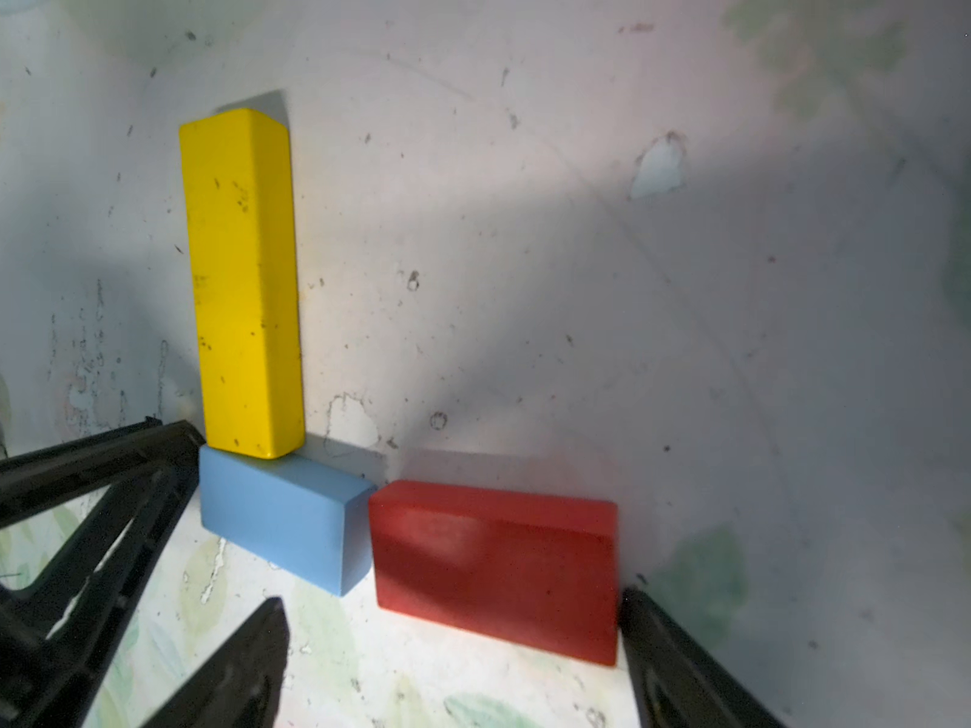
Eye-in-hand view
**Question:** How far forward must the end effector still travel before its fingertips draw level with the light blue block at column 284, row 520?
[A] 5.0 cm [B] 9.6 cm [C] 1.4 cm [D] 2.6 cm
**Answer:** D

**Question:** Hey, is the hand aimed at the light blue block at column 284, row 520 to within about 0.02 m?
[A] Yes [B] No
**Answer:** B

